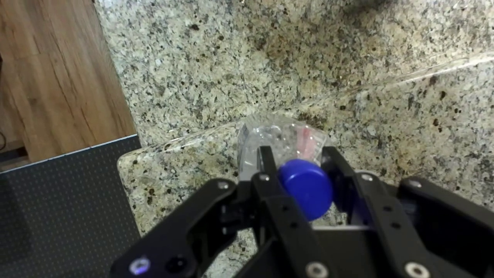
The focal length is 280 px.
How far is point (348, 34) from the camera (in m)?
0.452
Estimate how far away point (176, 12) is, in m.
0.422
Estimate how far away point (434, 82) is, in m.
0.356
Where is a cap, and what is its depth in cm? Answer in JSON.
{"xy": [307, 189], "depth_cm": 14.6}
